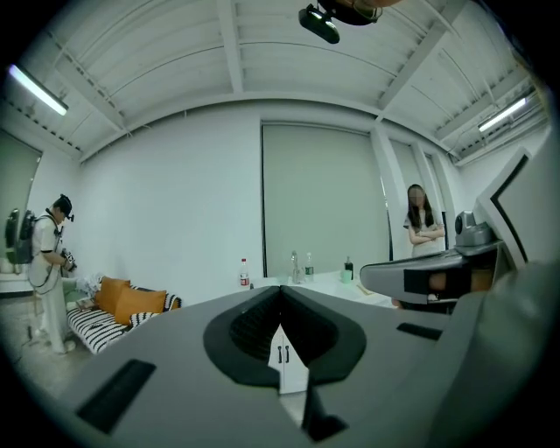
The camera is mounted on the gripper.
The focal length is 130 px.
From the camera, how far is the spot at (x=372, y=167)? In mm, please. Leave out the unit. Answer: 1584
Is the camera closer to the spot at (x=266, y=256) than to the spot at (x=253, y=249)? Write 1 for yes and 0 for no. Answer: 0
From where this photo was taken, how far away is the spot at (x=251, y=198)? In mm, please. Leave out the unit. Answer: 1188
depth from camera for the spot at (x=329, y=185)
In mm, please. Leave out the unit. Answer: 1462
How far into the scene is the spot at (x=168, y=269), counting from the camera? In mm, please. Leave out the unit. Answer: 1040
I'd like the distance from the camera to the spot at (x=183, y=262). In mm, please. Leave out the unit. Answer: 1061
